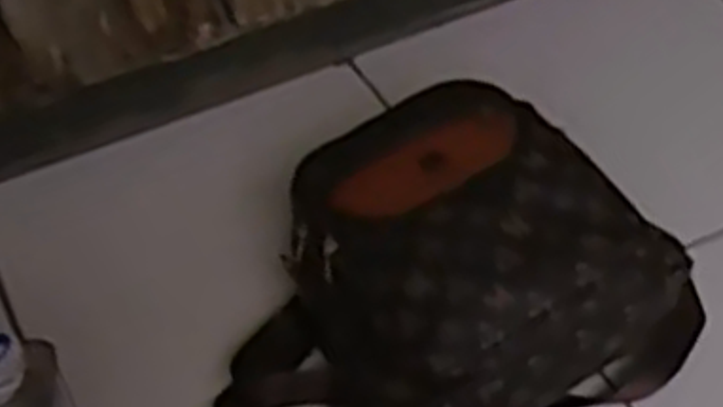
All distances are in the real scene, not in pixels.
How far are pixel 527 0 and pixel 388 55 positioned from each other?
15.7 centimetres

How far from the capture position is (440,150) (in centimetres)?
92.7

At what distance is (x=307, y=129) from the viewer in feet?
3.982

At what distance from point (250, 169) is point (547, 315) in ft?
1.426

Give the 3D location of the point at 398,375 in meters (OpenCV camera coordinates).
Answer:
(0.026, 0.119, 0.842)

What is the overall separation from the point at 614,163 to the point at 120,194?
0.504 m

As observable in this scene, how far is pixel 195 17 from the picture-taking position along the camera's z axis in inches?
44.69

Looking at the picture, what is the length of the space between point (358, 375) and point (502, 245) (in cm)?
14.0

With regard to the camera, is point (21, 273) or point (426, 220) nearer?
point (426, 220)

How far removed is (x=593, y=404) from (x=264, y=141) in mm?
448

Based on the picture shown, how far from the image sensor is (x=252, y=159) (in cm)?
119.3

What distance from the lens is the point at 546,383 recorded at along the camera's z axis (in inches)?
33.91

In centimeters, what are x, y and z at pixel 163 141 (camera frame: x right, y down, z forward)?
(-18.5, -5.8, 117.0)

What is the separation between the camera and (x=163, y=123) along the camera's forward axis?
1162mm

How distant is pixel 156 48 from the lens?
1.137 meters

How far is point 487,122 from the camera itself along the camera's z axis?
3.085ft

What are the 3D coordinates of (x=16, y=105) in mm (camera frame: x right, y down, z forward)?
(-304, -87, 1114)

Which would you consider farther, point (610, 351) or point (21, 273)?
point (21, 273)

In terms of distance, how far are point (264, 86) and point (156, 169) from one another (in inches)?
5.16

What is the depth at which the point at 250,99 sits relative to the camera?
1199mm

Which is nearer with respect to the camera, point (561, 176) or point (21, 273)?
point (561, 176)
